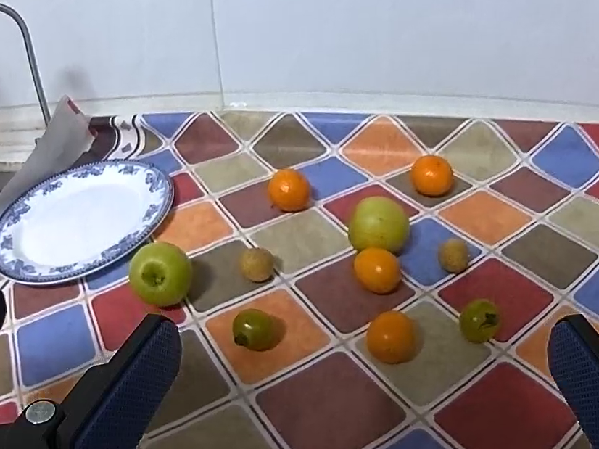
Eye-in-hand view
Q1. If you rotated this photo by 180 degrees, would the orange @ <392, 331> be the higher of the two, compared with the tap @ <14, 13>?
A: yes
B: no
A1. A

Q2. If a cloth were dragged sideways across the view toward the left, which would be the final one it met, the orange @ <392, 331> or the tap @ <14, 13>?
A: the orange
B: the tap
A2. B

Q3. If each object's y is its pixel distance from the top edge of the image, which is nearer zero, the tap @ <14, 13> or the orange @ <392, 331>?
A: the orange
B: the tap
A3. B

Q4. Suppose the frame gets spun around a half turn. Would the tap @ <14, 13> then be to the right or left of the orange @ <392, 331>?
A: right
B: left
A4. A

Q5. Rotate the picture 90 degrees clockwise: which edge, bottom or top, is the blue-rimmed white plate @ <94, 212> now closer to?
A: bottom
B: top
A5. B

